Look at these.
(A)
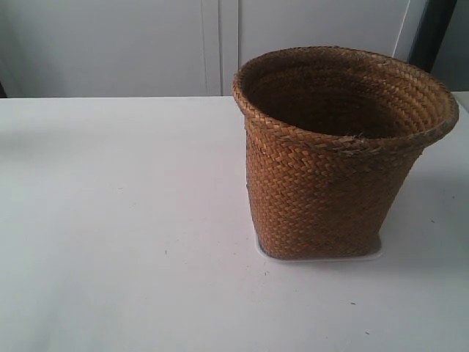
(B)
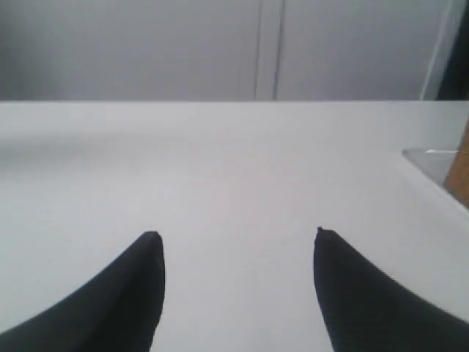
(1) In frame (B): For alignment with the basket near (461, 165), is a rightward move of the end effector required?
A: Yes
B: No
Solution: A
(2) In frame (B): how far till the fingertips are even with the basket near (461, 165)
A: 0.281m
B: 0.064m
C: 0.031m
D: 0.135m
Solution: A
